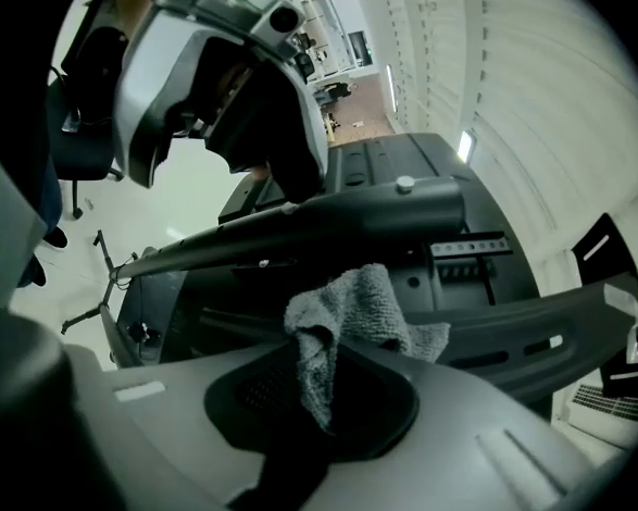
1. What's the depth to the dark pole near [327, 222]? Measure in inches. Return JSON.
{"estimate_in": 4.8}
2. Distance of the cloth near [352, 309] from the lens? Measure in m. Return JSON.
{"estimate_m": 0.106}
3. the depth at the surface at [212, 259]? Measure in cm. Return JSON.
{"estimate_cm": 17.8}
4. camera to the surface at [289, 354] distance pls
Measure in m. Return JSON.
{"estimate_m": 0.080}
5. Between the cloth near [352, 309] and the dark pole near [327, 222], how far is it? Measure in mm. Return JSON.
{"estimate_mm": 66}
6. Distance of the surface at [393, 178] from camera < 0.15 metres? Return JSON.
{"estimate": false}
